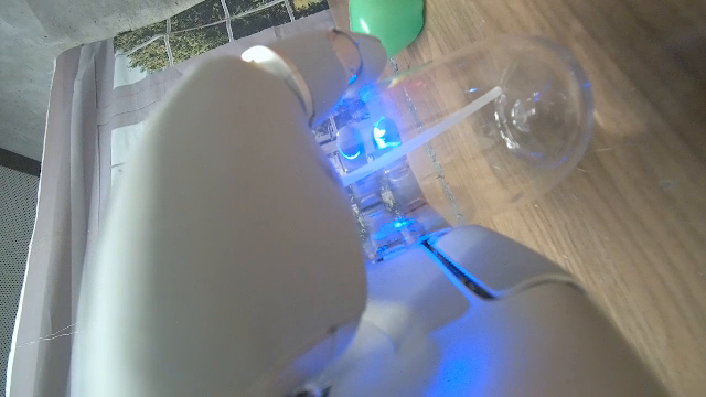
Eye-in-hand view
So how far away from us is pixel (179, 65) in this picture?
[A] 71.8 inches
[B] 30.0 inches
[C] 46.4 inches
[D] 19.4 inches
B
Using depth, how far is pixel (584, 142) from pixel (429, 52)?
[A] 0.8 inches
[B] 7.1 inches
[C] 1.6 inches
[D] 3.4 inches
B
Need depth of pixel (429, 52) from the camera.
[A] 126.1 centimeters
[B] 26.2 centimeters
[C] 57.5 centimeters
B
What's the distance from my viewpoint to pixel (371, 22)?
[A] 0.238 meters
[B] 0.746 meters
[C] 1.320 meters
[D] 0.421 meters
A
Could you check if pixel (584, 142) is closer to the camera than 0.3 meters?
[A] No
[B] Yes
B
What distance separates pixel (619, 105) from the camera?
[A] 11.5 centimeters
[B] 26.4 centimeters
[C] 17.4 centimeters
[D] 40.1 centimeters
A
